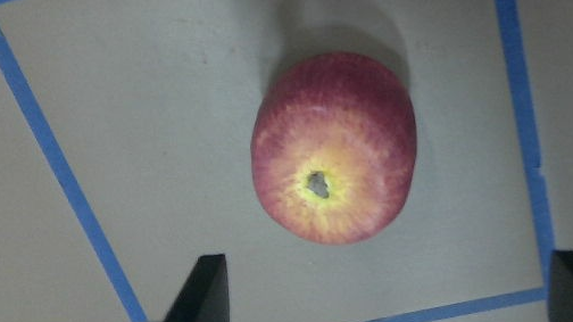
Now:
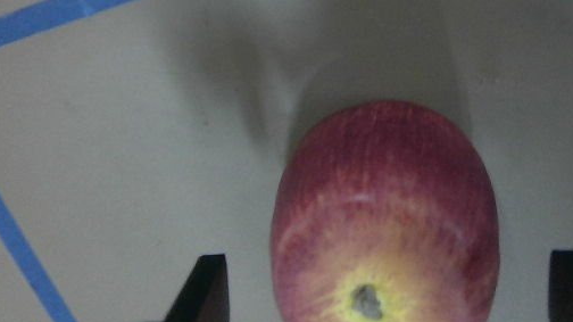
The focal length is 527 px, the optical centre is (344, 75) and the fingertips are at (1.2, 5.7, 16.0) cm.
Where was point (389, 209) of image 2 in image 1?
[335, 116]
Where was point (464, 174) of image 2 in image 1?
[391, 101]
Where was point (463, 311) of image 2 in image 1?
[383, 191]
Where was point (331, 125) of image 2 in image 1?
[300, 65]
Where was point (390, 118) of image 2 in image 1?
[343, 62]
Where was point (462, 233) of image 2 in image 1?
[385, 137]
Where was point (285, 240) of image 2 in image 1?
[262, 136]
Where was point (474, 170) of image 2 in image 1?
[401, 101]
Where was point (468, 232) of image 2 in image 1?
[390, 137]
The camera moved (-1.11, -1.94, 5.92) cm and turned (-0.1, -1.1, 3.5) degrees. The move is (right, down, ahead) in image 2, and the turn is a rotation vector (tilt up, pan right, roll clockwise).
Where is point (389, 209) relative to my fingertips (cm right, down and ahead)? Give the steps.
Same point in image 1: (335, 116)
Lens distortion: small
With the camera's turn undone = (335, 116) rotated by (0.1, 1.1, -3.5) degrees = (348, 115)
Shift in y = 115 − 209 = -94 px
Pixels from centre = 115 − 75 = 40 px
Depth = (focal length × move down − pixels from centre × move ahead) / shift = (527 × (-1.94) − 40 × 5.92) / (-94) = (-1022.38 − 236.8) / (-94) = -1259.18 / (-94) = 13.4 cm
Right of the camera = (x − centre x) × depth / focal length = (389 − 344) × 13.4 / 527 = 1.1 cm
Down from the camera = (y − centre y) × depth / focal length = (209 − 75) × 13.4 / 527 = 3.4 cm
From the fingertips = (right, down, depth) − fingertips = (1.1, 3.4, 13.4) − (1.2, 5.7, 16.0) = (-0.1, -2.3, -2.6) cm
Is that point where the fingertips would close? no
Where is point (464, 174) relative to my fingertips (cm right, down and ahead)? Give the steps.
Same point in image 1: (391, 101)
Lens distortion: small
With the camera's turn undone = (391, 101) rotated by (0.1, 1.1, -3.5) degrees = (403, 97)
Shift in y = 97 − 174 = -77 px
Pixels from centre = 97 − 75 = 22 px
Depth = (focal length × move down − pixels from centre × move ahead) / shift = (527 × (-1.94) − 22 × 5.92) / (-77) = (-1022.38 − 130.24) / (-77) = -1152.62 / (-77) = 15.0 cm
Right of the camera = (x − centre x) × depth / focal length = (464 − 344) × 15.0 / 527 = 3.4 cm
Down from the camera = (y − centre y) × depth / focal length = (174 − 75) × 15.0 / 527 = 2.8 cm
From the fingertips = (right, down, depth) − fingertips = (3.4, 2.8, 15.0) − (1.2, 5.7, 16.0) = (2.2, -2.9, -1.0) cm
Is that point where the fingertips would close? no
